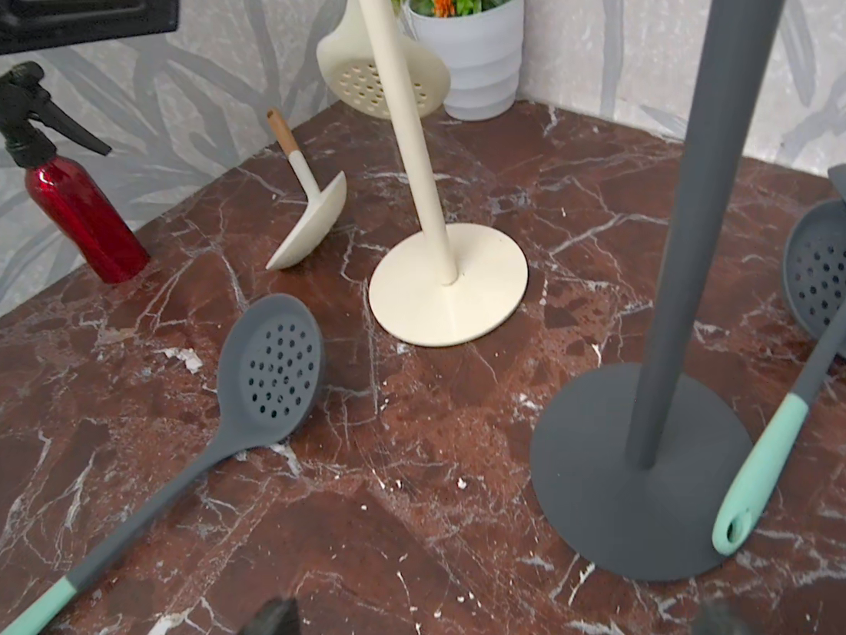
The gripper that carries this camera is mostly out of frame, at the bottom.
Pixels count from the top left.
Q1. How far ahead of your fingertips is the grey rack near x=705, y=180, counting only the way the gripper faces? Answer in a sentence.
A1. That'd be 11.8 cm.

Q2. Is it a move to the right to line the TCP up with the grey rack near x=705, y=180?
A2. yes

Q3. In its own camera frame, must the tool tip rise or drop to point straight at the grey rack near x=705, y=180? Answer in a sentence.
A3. The answer is up.

